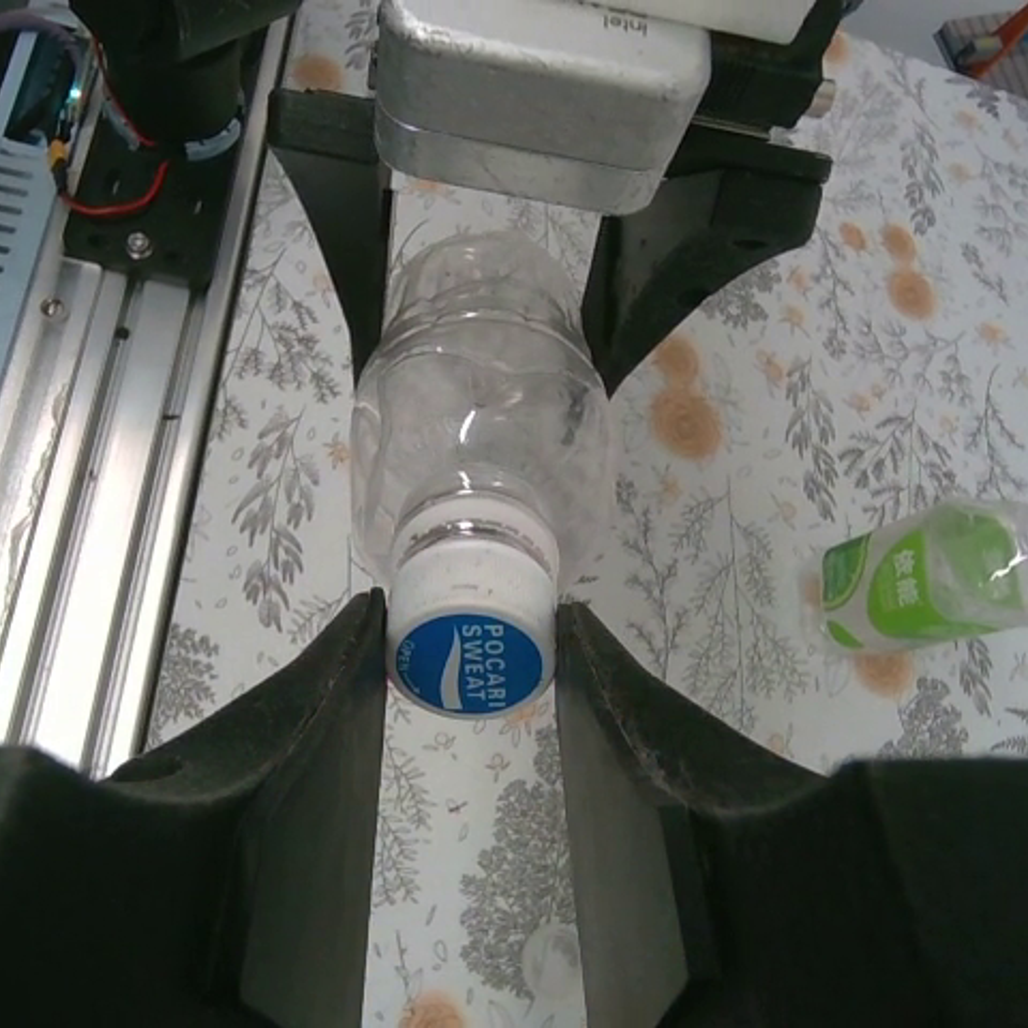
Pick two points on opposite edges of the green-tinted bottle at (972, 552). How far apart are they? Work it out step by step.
True span: about 6.1 cm
Edge pixels: (962, 499), (988, 634)
Span in the image = sqrt((988 - 962)^2 + (634 - 499)^2) = 137 px
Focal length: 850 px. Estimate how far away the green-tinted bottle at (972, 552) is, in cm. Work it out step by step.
Distance = focal length * true span / span in the image = 850 * 6.1 / 137 = 37.8 cm
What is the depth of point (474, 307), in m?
0.196
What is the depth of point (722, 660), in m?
0.445
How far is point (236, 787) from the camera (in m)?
0.067
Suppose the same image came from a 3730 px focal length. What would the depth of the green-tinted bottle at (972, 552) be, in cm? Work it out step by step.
Distance = focal length * true span / span in the image = 3730 * 6.1 / 137 = 166.1 cm
